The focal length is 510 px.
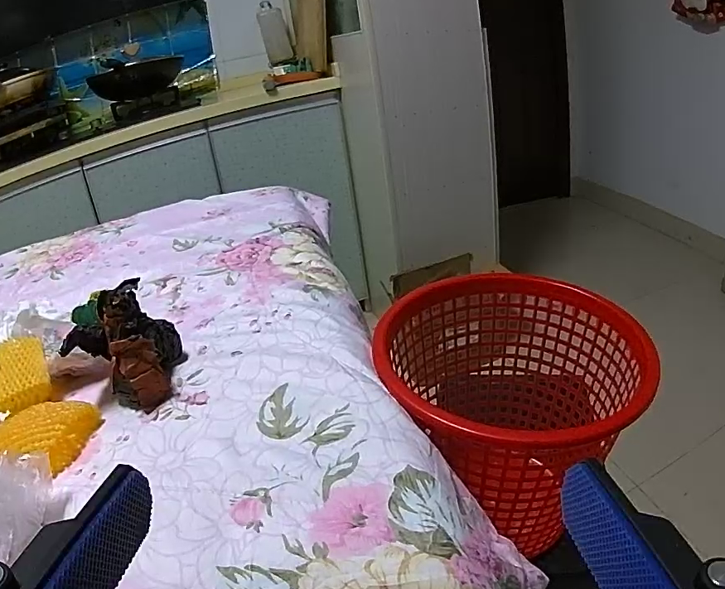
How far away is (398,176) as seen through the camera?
1259 mm

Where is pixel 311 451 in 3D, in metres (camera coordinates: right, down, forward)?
(-0.027, 0.084, 0.266)

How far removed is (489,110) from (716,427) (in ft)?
3.300

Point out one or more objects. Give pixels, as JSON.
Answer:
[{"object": "red mesh basket", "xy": [515, 398]}]

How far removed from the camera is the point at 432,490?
0.780ft

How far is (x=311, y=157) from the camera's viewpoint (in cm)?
143.0

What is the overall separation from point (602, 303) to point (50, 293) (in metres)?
0.572

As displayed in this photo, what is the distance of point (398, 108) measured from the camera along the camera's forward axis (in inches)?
46.38

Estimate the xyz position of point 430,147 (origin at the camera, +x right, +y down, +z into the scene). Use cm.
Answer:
(17.1, -37.4, 124.9)

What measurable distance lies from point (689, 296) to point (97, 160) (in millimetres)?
1927

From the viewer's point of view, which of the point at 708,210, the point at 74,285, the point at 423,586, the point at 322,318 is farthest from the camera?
the point at 708,210

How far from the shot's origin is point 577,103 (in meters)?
2.291

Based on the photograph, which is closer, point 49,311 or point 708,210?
point 49,311

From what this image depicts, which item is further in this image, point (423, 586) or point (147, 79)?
point (147, 79)

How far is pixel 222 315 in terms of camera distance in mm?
405

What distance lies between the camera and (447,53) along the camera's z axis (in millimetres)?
1154

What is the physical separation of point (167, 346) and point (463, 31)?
113.1 centimetres

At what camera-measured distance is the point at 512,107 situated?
2.240 meters
